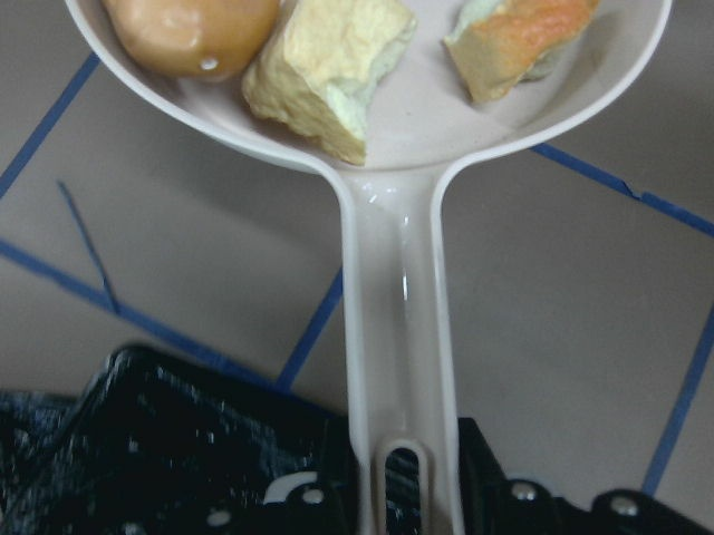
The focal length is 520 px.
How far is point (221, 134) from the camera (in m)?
0.17
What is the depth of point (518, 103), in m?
0.22
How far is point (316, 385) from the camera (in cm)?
33.1
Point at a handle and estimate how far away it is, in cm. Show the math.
Location: (399, 370)
Endpoints: (347, 357), (450, 352)
Apparent size = √((450 - 347)² + (357 - 352)²) = 103 px
Actual size ≈ 2.9 cm
Depth = focal length × actual size / apparent size = 520 × 2.9 / 103 = 14.6 cm
